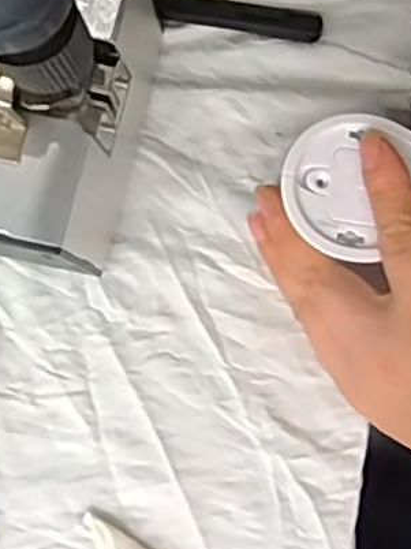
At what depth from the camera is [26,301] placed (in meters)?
0.37

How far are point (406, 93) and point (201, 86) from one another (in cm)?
10.2

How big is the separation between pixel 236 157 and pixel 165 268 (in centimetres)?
6.4

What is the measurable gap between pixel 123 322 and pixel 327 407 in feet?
0.34

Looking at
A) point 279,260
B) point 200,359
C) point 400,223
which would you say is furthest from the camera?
point 200,359

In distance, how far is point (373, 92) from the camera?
37.1 centimetres

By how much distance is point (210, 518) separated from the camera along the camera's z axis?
0.36 m

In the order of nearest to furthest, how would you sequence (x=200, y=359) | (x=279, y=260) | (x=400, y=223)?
(x=400, y=223)
(x=279, y=260)
(x=200, y=359)

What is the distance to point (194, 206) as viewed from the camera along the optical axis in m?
0.37

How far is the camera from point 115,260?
0.37 m

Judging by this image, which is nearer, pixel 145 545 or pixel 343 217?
pixel 343 217

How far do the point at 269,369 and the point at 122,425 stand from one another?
0.237 ft

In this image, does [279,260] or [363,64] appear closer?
[279,260]

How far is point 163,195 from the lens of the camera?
0.38 metres

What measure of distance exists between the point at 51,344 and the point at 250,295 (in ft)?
0.31

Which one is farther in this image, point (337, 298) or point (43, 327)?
point (43, 327)

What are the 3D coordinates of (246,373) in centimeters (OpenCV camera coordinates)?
(1.9, 4.6, 36.3)

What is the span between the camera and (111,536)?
1.157ft

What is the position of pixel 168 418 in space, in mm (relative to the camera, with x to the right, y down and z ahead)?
(-16, 66, 363)

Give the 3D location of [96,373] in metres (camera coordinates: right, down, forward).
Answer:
(-0.050, 0.045, 0.367)

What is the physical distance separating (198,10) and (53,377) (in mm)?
189

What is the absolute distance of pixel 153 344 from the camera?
0.37 m

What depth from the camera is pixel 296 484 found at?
13.90 inches
